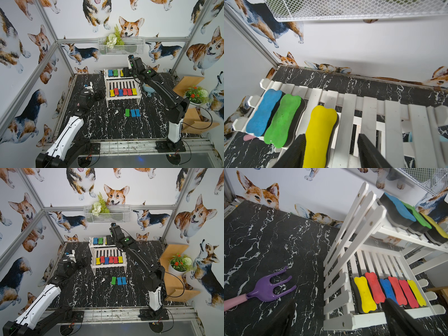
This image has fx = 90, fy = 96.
Measured sideways from the fingers, the position of the purple hand rake at 272,287 is 19.3 centimeters to the left.
